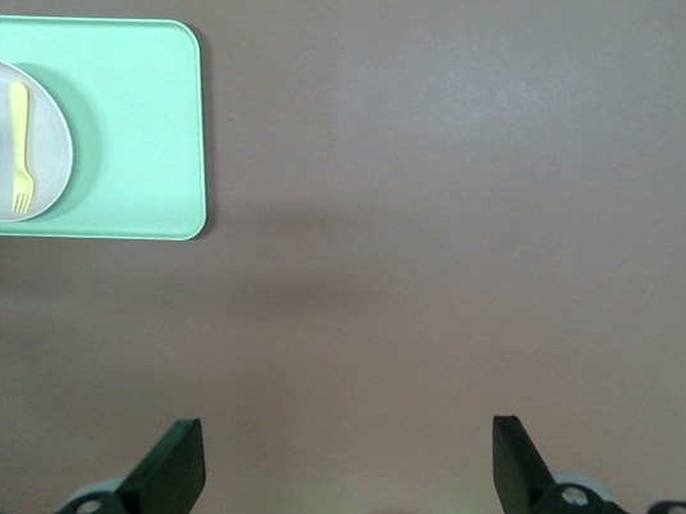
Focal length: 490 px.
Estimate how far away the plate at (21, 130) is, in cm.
60.5
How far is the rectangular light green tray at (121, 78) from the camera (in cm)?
60.0
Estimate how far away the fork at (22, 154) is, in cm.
60.6
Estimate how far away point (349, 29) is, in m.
0.58
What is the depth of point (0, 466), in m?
0.71
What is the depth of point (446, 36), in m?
0.58
